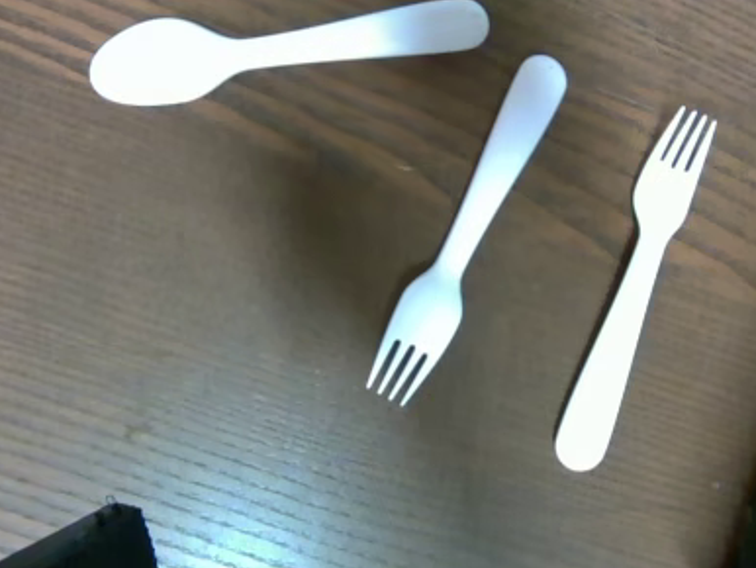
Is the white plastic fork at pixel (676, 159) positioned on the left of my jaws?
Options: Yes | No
No
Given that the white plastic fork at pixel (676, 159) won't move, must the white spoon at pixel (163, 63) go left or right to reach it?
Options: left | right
right
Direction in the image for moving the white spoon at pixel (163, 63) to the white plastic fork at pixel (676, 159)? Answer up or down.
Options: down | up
down
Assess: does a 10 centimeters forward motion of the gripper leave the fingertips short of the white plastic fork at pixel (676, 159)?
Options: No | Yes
Yes
